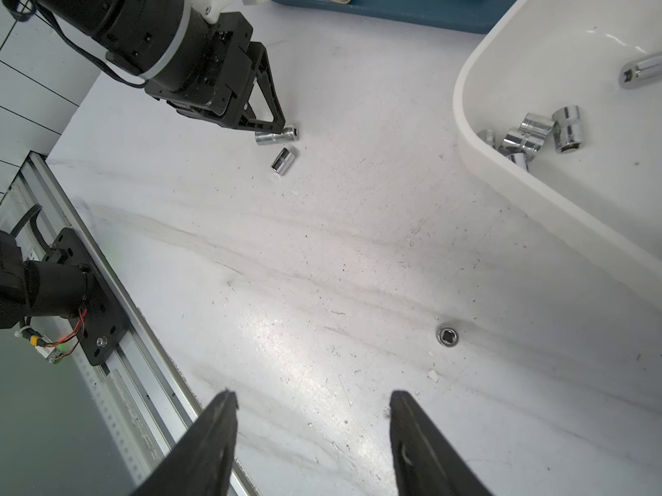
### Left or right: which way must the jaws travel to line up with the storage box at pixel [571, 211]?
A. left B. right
B. right

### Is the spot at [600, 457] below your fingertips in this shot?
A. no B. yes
B. yes

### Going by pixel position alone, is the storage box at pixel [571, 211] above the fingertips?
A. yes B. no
A. yes

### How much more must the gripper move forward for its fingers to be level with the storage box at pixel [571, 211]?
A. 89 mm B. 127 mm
A. 89 mm

